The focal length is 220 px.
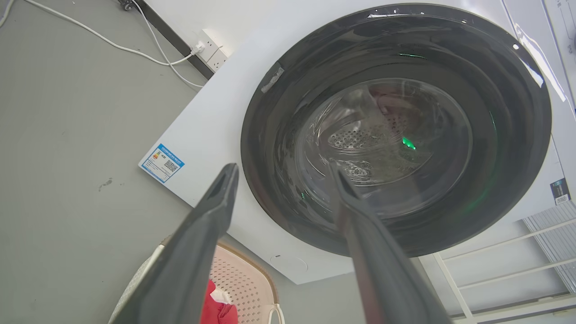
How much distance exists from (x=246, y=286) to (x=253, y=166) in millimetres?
322

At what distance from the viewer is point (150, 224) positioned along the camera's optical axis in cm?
53.1

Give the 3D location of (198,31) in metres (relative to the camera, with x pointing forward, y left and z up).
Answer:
(0.936, 0.375, 0.531)

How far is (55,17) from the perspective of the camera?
2.060 ft

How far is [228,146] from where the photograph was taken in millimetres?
458

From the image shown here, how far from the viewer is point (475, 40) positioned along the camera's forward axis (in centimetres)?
27.0

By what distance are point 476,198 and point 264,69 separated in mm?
436

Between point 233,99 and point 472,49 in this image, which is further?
point 233,99

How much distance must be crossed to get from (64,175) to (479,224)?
84.6 centimetres

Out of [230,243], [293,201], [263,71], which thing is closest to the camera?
[263,71]

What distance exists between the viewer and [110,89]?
645 mm

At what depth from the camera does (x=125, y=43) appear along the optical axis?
784 mm

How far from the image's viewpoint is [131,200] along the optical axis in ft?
1.74

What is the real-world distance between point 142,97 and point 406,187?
0.81 metres

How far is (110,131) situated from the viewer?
0.58m

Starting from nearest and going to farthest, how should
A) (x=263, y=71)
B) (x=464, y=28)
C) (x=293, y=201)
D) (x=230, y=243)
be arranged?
(x=464, y=28), (x=263, y=71), (x=293, y=201), (x=230, y=243)

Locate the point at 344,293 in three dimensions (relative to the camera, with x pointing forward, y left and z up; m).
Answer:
(0.914, -0.243, -0.579)

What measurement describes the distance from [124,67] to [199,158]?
0.51 metres

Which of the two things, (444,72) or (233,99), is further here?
(233,99)

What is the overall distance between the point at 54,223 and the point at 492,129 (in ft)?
2.58

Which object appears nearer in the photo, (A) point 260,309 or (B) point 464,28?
(B) point 464,28

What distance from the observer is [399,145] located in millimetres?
432

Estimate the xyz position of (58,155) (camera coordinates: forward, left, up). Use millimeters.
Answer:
(467, 502, -2)
